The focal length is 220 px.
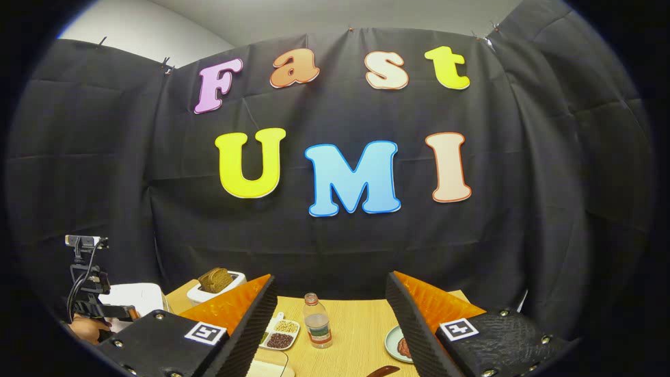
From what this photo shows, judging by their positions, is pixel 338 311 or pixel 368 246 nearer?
pixel 338 311

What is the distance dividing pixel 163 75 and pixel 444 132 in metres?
1.527

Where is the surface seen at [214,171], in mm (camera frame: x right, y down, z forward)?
(-540, -85, 873)

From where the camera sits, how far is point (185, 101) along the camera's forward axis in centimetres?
85.2

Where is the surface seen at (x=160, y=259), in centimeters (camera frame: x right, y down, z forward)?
(-93.6, 44.3, 83.9)

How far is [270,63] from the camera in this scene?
876 mm

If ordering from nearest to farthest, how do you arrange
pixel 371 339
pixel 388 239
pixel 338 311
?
pixel 371 339, pixel 338 311, pixel 388 239

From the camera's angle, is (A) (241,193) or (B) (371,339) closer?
(B) (371,339)

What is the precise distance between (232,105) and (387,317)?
3.802 feet

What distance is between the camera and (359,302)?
2.205ft

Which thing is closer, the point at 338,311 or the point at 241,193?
the point at 338,311

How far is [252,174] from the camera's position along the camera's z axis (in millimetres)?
877

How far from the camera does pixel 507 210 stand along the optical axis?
0.656 metres

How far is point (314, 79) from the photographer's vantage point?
0.841 m

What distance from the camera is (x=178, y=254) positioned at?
864 mm

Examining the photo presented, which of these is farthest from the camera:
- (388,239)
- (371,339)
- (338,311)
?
(388,239)

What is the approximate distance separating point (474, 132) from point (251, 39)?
2.336 m

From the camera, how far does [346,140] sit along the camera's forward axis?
819mm

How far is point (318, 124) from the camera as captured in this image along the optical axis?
83.9 centimetres

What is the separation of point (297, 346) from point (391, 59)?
1.243m

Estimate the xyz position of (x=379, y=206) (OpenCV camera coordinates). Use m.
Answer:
(0.161, 0.074, 0.786)

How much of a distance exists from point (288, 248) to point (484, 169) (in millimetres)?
863

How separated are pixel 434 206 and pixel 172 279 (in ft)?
4.413
